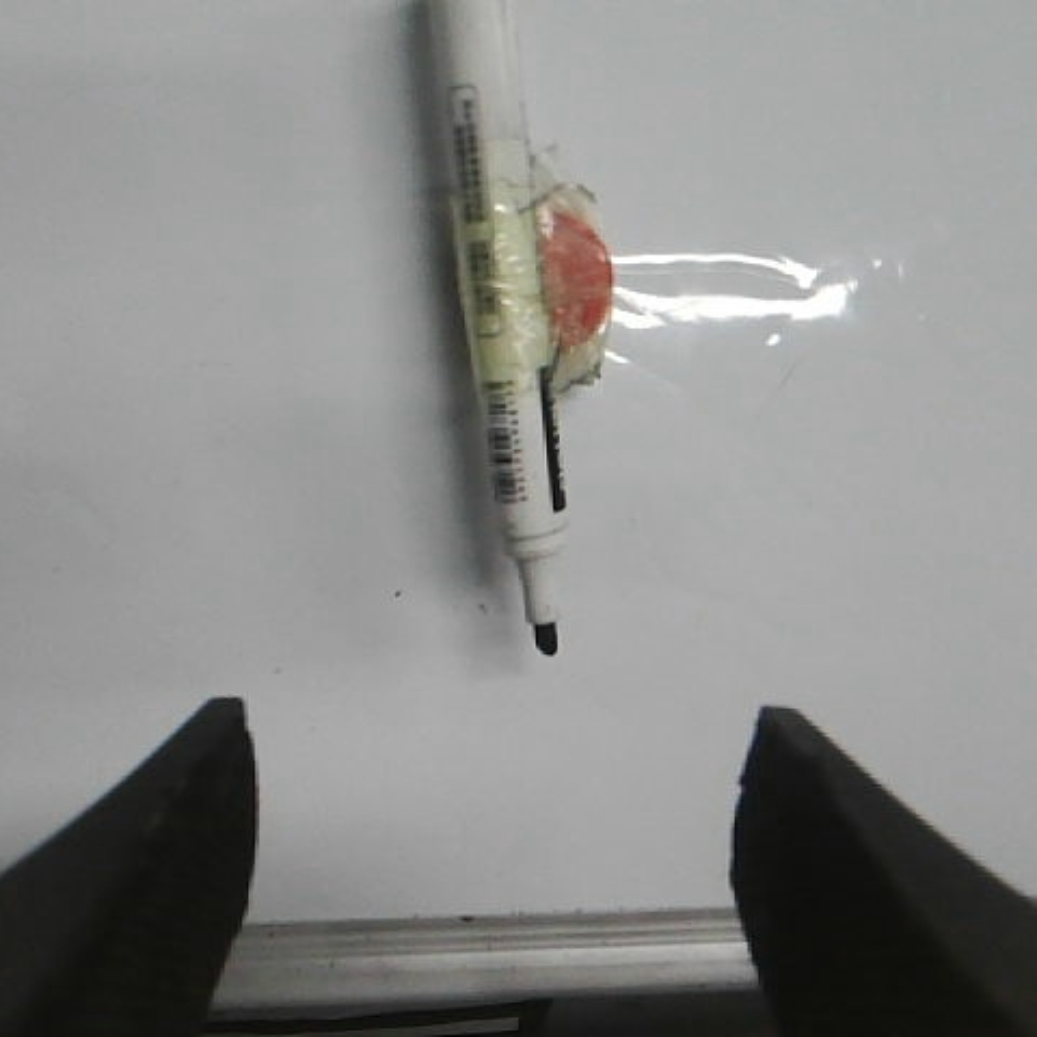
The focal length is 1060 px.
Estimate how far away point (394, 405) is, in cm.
22.4
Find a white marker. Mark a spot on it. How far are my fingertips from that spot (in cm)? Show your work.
Where the fingertips would meet: pixel (498, 777), depth: about 11.6 cm
White marker: pixel (474, 33), depth: about 19.1 cm
Ahead = object depth - fingertip depth = 19.1 - 11.6 = 7.5 cm
Right of the fingertips: about -0.5 cm
Down from the fingertips: about -11.2 cm
Straight-line distance = sqrt(ahead^2 + right^2 + down^2) = sqrt(7.5^2 + (-0.5)^2 + (-11.2)^2) = 13.5 cm
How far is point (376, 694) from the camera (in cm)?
23.7
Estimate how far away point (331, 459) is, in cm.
22.5
